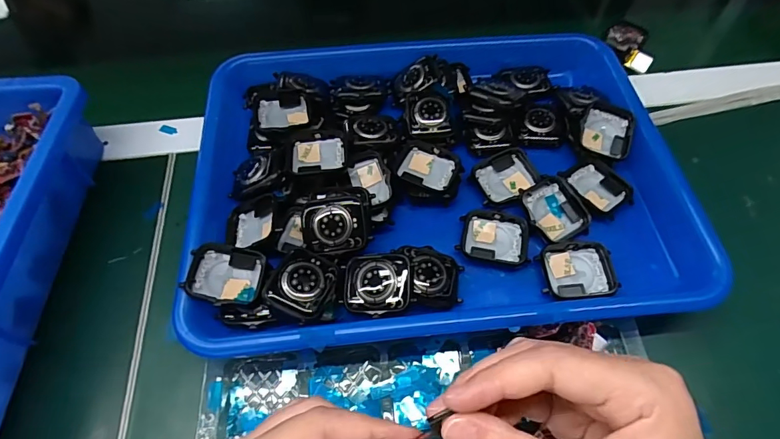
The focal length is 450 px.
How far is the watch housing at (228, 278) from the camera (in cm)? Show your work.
Edge pixels: (179, 284), (263, 284)
Physical size ≈ 5.0 cm
Size in pixels = 263 − 179 = 84 px
Distance from the camera = focal length × physical size / size in pixels = 450 × 5.0 / 84 = 26.8 cm
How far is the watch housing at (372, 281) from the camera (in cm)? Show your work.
Edge pixels: (344, 284), (410, 284)
Physical size ≈ 4.0 cm
Size in pixels = 410 − 344 = 66 px
Distance from the camera = focal length × physical size / size in pixels = 450 × 4.0 / 66 = 27.3 cm
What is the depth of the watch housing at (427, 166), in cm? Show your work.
Edge pixels: (393, 168), (461, 168)
Physical size ≈ 4.8 cm
Size in pixels = 461 − 393 = 68 px
Distance from the camera = focal length × physical size / size in pixels = 450 × 4.8 / 68 = 31.8 cm
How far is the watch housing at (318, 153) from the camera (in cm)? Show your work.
Edge pixels: (289, 154), (346, 154)
Physical size ≈ 4.0 cm
Size in pixels = 346 − 289 = 57 px
Distance from the camera = focal length × physical size / size in pixels = 450 × 4.0 / 57 = 31.6 cm
